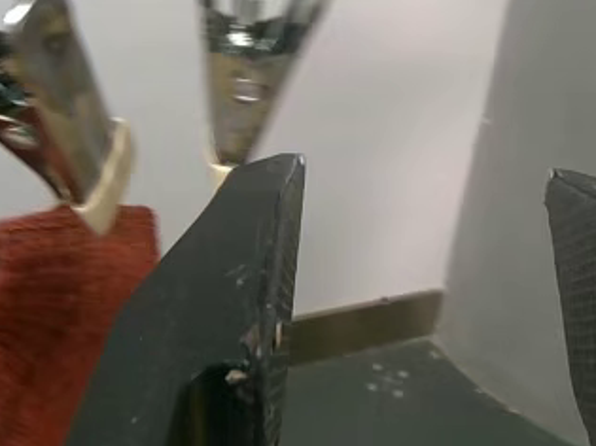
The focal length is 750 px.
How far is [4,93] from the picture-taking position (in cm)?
14.9

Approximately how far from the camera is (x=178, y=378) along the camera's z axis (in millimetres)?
63

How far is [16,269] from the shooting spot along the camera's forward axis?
14.9 cm

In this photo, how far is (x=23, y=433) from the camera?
14.8cm

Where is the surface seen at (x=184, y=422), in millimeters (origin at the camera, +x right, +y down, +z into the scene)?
(-9, 16, 63)

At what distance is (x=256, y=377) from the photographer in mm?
66

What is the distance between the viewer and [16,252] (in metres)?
0.15

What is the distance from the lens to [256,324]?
0.07m

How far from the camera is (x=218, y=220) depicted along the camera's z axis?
0.08 meters

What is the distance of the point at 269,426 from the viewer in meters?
0.07
